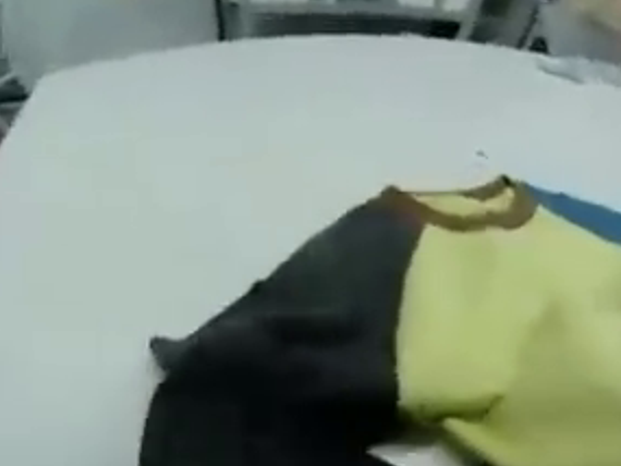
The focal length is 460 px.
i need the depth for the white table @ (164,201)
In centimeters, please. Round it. 34
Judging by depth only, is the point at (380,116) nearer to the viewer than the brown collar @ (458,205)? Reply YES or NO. NO.
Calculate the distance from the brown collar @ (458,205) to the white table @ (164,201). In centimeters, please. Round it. 22
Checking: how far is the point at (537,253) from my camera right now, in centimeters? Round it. 30
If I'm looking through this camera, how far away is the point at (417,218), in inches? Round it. 13
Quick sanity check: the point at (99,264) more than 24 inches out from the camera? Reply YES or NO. NO.
